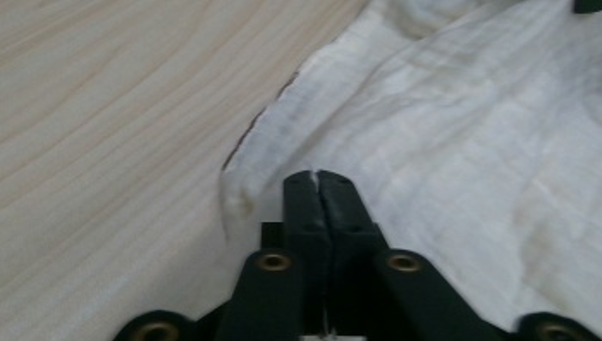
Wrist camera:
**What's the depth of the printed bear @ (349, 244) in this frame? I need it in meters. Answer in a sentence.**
I don't see any printed bear in this image.

